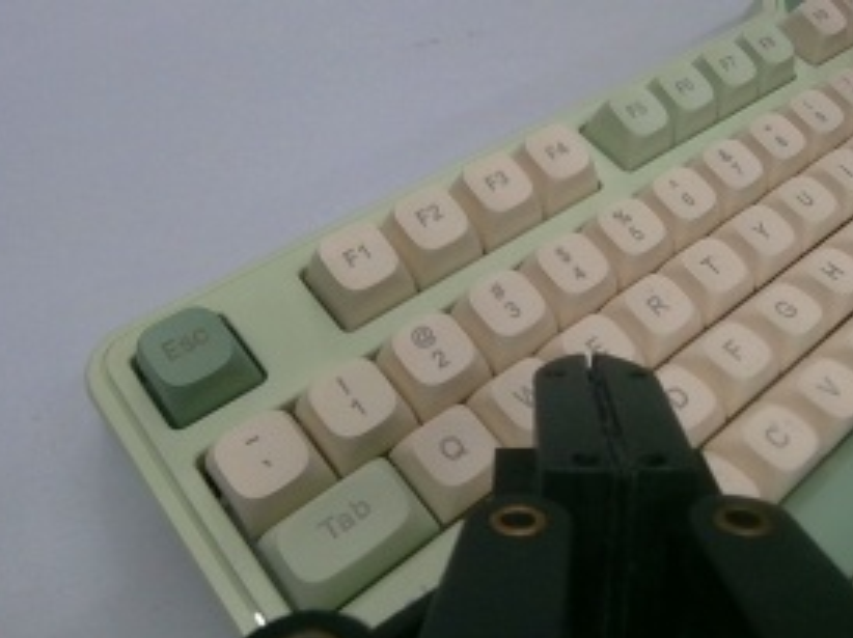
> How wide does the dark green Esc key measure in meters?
0.020 meters.
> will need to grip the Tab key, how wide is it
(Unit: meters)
0.017 meters.
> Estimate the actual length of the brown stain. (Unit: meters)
Brown stain not visible.
